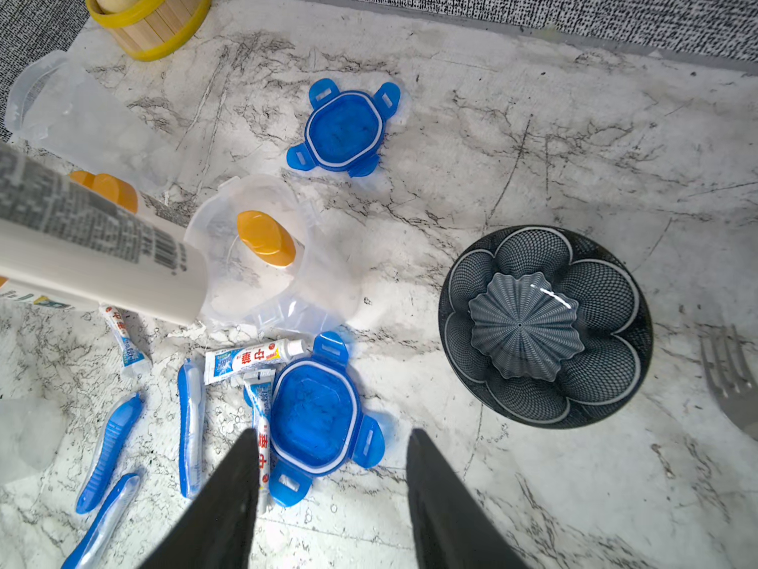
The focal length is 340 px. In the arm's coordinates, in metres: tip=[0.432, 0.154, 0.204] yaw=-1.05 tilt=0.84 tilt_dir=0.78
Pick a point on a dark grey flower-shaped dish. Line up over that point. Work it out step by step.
Dark grey flower-shaped dish: at (542, 327)
Where the gripper would land: (400, 410)
Offset right in the image: about 0.107 m
Offset up in the image: about 0.056 m
Image right, in the arm's axes = (cos(yaw), sin(yaw)) = (cos(-1.05), sin(-1.05)) = (0.498, -0.867)
Image up, in the arm's axes = (-sin(yaw), cos(yaw)) = (0.867, 0.498)
Move = offset right * image right + offset up * image up = 0.107 * (0.498, -0.867) + 0.056 * (0.867, 0.498) = (0.102, -0.065) m
Goal = tip + move = (0.432, 0.154) + (0.102, -0.065) = (0.534, 0.089) m
Distance to move = sqrt(0.102^2 + (-0.065)^2) = 0.121 m
Lined up before moving (within 0.02 m)? 0.121 >= 0.02, so no
